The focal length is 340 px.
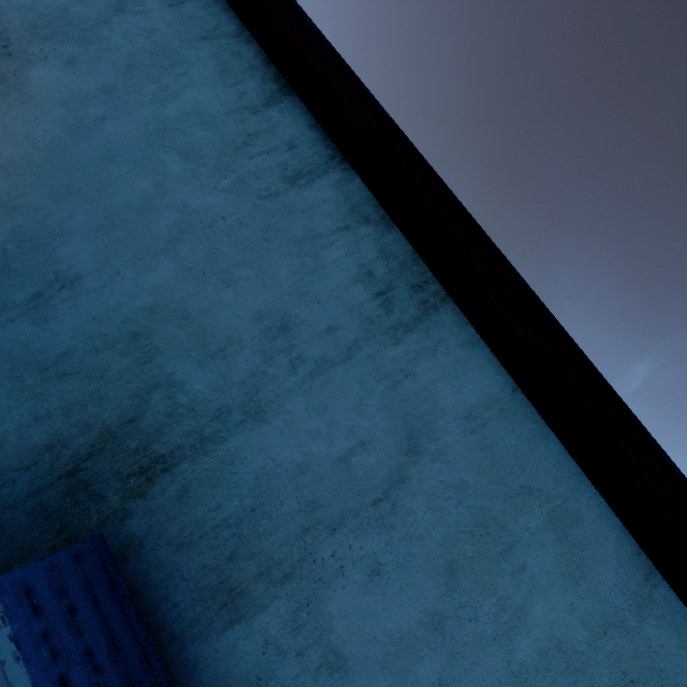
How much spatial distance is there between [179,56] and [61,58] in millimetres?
521

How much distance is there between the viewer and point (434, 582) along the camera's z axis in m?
1.13

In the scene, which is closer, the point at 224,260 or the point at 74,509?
the point at 74,509

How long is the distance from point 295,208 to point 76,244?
34.2 inches

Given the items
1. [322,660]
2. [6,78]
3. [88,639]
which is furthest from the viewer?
[6,78]

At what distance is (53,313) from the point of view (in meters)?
1.26

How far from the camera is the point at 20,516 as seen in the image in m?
1.07

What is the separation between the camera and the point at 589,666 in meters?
1.11

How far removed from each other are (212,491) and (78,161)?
146cm

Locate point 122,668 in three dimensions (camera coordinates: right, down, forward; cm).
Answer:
(-54, 80, 85)

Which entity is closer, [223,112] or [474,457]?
[474,457]

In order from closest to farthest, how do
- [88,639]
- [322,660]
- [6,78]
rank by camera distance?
[88,639]
[322,660]
[6,78]

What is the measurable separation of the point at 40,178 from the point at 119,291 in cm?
62

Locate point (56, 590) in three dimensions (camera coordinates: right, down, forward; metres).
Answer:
(-0.67, 0.57, 0.80)

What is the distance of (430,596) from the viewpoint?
112 cm

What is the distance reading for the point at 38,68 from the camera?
5.12 ft

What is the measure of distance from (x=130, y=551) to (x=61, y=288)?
966mm

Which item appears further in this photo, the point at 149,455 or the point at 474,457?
the point at 474,457

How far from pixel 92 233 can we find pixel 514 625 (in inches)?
81.7

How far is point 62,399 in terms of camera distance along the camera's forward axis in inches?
46.5

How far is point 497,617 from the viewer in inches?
44.2

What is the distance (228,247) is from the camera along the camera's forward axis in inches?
55.1

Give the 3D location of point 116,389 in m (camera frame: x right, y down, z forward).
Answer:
(-0.80, 0.16, 1.21)
